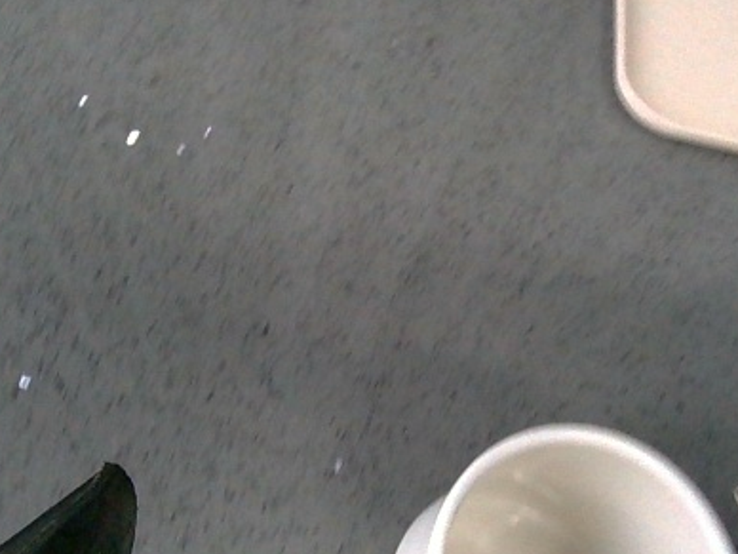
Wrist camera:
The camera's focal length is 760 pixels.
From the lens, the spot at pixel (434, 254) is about 32.8 cm away.
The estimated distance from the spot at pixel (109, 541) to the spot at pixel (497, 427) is 22.7 cm.
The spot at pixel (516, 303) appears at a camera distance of 32.4 cm.
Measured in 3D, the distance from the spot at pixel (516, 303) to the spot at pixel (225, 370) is 12.5 cm.
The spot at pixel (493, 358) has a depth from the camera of 31.2 cm.
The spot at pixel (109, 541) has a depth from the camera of 8.9 cm.
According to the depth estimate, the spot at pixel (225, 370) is 29.2 cm from the camera.
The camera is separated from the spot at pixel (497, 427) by 29.9 cm.
